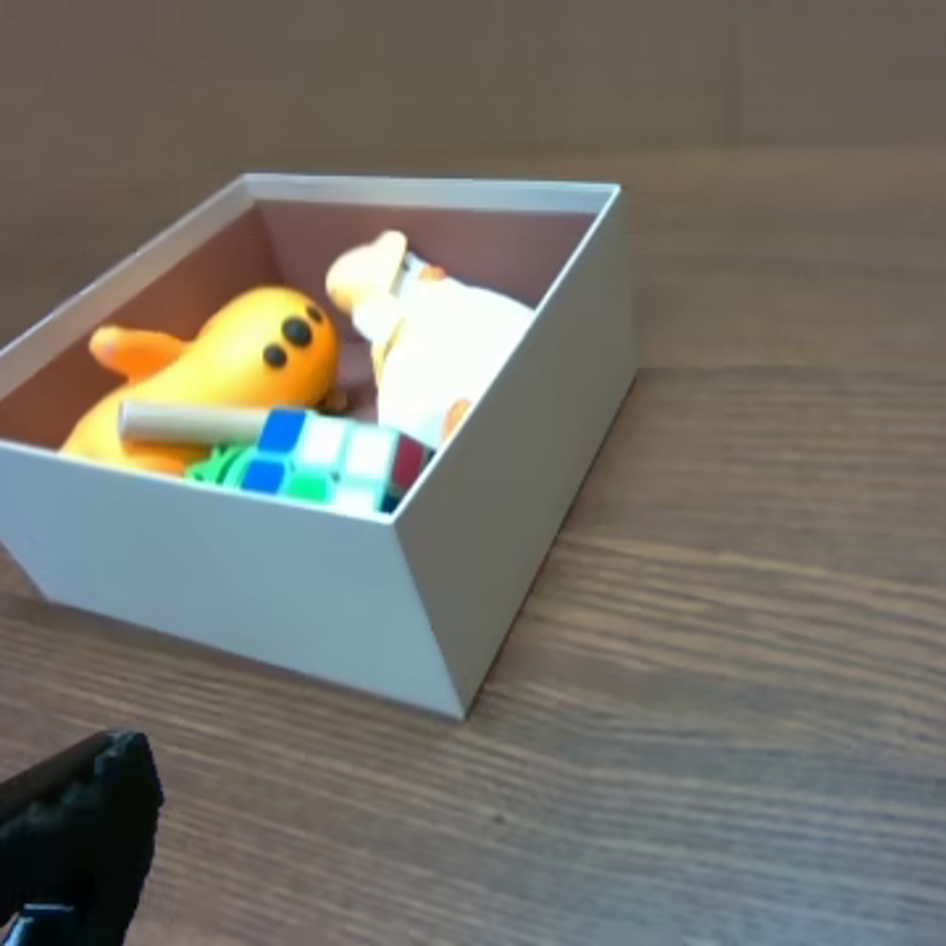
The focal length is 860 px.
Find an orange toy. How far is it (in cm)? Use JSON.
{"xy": [261, 356], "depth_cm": 34.9}
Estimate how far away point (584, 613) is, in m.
0.297
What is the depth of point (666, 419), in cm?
37.1
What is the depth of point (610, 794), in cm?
24.7
